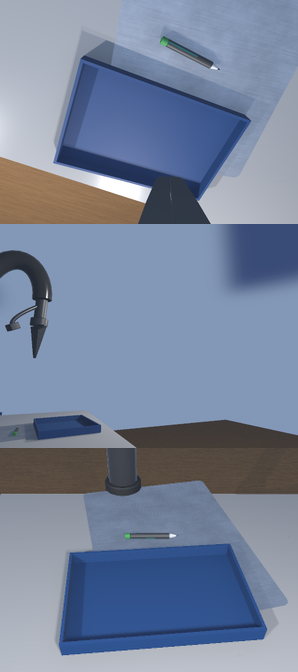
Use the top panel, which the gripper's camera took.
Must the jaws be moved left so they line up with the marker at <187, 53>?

no

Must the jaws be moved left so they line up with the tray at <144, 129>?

yes

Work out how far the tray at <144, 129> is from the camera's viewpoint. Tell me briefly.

40.4 cm.

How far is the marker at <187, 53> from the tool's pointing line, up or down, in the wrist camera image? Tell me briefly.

Moving 1.2 cm up aligns it.

